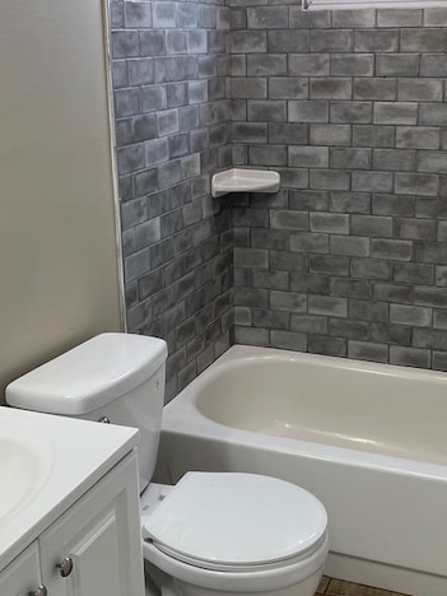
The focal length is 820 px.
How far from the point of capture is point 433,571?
2510 millimetres

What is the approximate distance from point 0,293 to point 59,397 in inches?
11.8

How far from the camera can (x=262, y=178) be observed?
10.4 feet

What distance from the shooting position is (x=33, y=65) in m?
2.06

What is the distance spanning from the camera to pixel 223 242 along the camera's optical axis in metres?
3.26

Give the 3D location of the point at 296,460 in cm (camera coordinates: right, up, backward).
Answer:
(23, -50, -258)

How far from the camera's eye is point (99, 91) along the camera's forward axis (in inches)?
91.7

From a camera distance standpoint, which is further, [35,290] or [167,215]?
[167,215]

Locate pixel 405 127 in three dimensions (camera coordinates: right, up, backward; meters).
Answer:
(0.67, 0.62, -2.97)

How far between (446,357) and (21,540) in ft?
7.10

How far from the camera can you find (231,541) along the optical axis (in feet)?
6.60

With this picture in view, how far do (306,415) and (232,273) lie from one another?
2.13 ft

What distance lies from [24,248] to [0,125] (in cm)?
32

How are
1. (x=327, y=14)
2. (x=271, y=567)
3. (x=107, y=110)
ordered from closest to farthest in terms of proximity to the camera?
(x=271, y=567) < (x=107, y=110) < (x=327, y=14)

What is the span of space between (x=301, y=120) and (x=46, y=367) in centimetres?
151

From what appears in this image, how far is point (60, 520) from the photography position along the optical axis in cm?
145

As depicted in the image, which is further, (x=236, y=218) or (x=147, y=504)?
(x=236, y=218)

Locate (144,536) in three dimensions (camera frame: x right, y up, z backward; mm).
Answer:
(-195, -592, -2082)

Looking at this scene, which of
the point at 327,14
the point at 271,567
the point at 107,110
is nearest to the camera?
the point at 271,567

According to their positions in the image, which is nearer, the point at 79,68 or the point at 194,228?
the point at 79,68

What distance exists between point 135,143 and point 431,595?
1.65 m

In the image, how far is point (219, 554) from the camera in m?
1.97

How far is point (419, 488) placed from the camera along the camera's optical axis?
2.46 metres
